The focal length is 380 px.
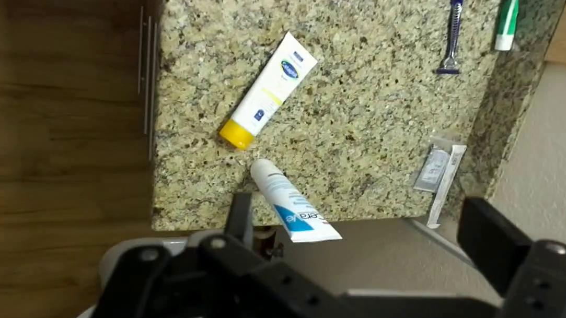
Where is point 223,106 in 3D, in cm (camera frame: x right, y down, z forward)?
(-7.9, -7.1, 51.9)

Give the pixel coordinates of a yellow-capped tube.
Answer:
(268, 92)

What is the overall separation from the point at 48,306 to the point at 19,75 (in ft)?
3.00

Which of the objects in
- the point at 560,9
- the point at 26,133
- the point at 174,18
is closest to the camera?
the point at 174,18

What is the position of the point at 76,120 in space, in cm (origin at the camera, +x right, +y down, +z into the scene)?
(-67.6, -12.6, 126.5)

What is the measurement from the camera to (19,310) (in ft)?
4.84

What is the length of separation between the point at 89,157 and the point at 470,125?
1.19 meters

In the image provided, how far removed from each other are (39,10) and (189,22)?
2.972ft

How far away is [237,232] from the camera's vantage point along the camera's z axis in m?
0.12

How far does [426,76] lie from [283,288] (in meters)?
0.61

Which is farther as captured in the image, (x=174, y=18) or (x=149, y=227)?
(x=149, y=227)

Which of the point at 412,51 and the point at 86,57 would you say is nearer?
the point at 412,51

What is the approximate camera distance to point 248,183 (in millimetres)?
582

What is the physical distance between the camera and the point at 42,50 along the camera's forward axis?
114.9 cm

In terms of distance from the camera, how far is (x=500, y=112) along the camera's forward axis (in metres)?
0.66

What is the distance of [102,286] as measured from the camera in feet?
4.68

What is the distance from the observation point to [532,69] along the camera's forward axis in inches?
23.92

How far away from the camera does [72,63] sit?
3.916 feet
